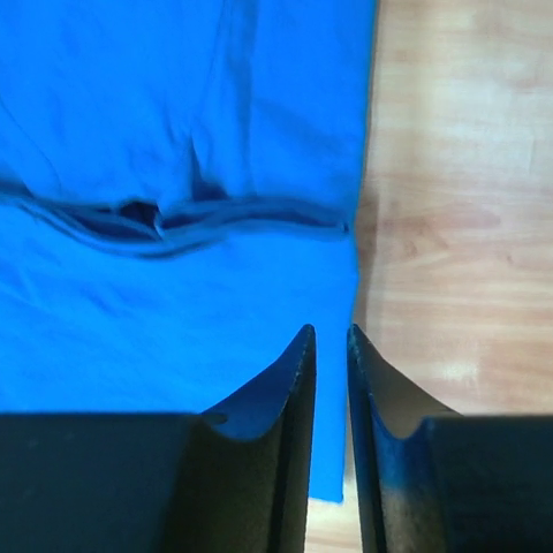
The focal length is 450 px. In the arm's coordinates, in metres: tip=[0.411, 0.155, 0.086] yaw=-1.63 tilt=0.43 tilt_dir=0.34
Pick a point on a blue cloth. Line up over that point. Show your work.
Blue cloth: pixel (167, 146)
Going straight down, the gripper lands at: (353, 265)
Offset right in the picture ~ -0.078 m
Offset up in the picture ~ 0.049 m
Picture right, in the arm's axes = (cos(yaw), sin(yaw)) = (cos(-1.63), sin(-1.63)) = (-0.059, -0.998)
Picture up, in the arm's axes = (-sin(yaw), cos(yaw)) = (0.998, -0.059)
Move = offset right * picture right + offset up * picture up = -0.078 * (-0.059, -0.998) + 0.049 * (0.998, -0.059) = (0.054, 0.075) m
Target = tip + move = (0.411, 0.155) + (0.054, 0.075) = (0.465, 0.230) m
Length of the move = sqrt(0.054**2 + 0.075**2) = 0.092 m
Lined up to begin with (within 0.02 m)? 0.092 >= 0.02, so no
